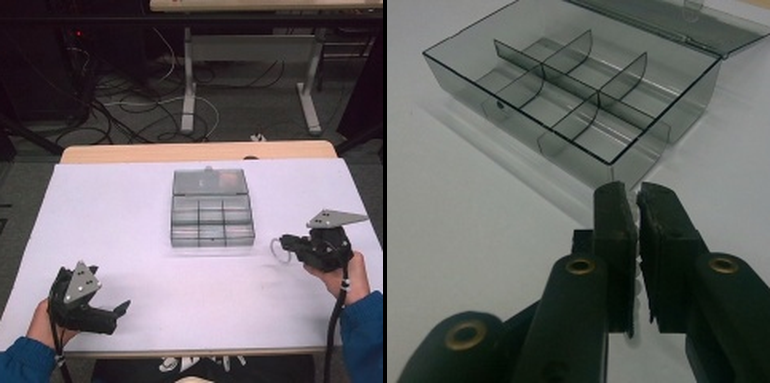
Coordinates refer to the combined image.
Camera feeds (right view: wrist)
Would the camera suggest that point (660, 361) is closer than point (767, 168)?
Yes

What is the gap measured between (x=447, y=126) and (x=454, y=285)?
136 mm

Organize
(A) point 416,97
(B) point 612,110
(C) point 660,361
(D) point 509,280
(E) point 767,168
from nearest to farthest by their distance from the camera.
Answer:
1. (C) point 660,361
2. (D) point 509,280
3. (E) point 767,168
4. (B) point 612,110
5. (A) point 416,97

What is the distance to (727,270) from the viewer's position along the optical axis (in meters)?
0.067

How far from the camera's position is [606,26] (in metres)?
0.288

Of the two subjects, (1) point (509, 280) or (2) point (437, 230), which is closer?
(1) point (509, 280)

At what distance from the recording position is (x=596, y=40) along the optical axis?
1.001 ft

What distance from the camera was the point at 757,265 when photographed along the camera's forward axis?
0.185m

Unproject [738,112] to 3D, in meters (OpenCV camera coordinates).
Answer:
(0.122, -0.060, 0.255)

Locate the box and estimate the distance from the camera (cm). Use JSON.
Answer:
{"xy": [574, 88], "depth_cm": 27.0}

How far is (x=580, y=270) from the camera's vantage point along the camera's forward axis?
0.233ft

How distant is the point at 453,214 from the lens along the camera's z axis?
229mm

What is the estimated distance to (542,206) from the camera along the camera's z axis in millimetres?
224

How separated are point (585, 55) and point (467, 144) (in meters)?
0.131

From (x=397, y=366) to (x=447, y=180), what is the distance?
0.117m

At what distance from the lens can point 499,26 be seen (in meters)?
0.298

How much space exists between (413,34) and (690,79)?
292mm

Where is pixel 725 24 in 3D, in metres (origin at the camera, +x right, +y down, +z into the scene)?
(0.143, -0.162, 0.326)
